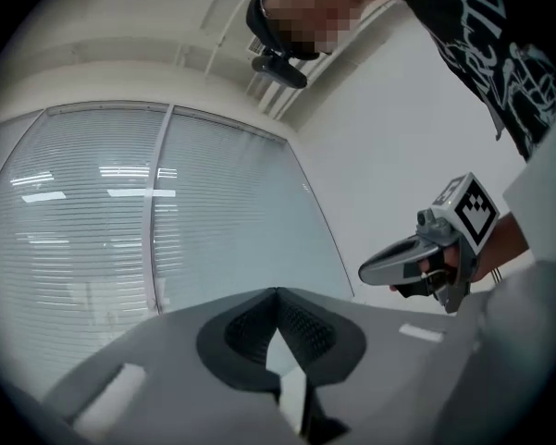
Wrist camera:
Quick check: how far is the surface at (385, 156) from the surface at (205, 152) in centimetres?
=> approximately 120.6 centimeters
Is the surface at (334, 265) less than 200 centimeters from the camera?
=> yes
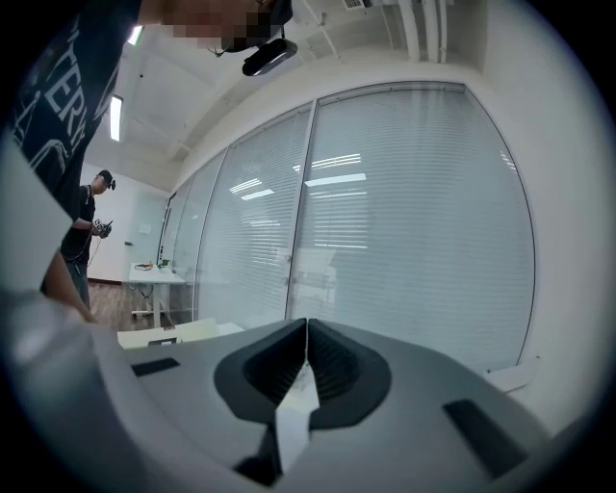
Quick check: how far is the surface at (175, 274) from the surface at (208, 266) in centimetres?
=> approximately 76.8 centimeters
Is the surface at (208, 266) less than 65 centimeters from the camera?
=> no
